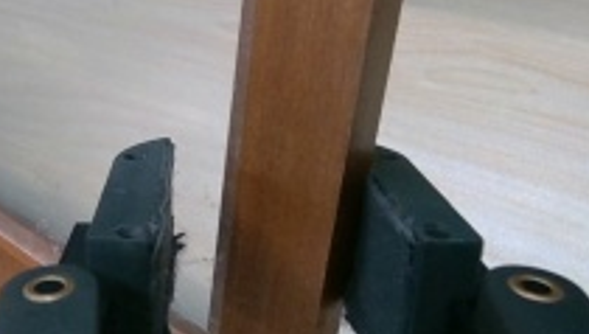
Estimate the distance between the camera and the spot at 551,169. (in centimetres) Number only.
19.9
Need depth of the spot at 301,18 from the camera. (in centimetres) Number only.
7.9
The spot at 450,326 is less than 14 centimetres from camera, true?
Yes
